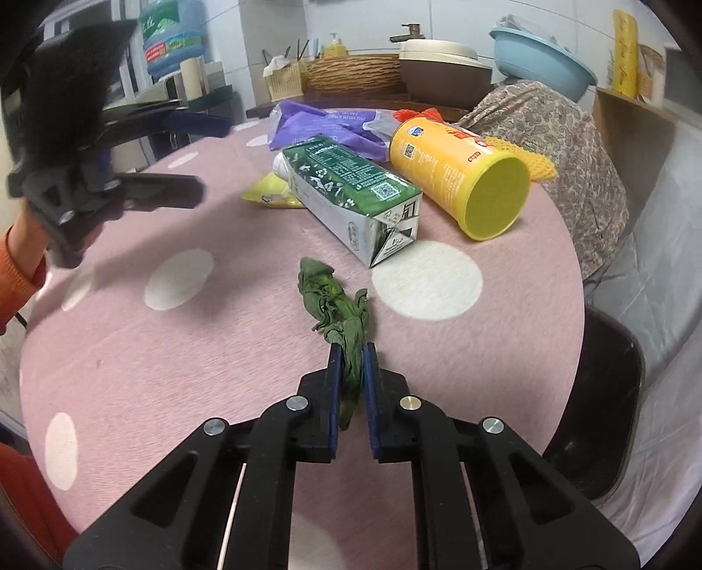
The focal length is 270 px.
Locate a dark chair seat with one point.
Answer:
(606, 407)

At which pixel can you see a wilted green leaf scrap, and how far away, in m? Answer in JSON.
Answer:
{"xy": [338, 303], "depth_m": 0.143}

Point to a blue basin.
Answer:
(539, 50)

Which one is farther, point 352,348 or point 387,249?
point 387,249

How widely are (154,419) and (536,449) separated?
20.1cm

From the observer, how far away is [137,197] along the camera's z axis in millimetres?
91

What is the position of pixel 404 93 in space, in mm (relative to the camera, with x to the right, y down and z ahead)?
(169, -615, 709)

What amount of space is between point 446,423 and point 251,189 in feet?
0.880

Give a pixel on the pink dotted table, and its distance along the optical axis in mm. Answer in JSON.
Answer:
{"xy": [176, 351], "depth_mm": 139}

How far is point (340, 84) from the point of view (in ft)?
2.194

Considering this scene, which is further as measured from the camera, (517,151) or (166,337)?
(517,151)

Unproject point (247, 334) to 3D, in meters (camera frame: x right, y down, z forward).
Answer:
(-0.061, 0.030, 0.146)

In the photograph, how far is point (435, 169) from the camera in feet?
0.567

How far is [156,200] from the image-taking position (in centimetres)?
9.8

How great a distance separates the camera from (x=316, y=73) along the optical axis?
667 millimetres

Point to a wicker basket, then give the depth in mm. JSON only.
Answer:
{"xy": [351, 72], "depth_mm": 623}

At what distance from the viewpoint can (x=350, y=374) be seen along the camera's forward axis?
0.361ft

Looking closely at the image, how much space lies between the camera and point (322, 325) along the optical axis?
14.2cm

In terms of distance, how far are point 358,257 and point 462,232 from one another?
0.085 m

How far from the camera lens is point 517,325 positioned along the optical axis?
135 mm

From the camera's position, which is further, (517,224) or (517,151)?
(517,151)

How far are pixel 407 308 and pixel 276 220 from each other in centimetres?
13.9
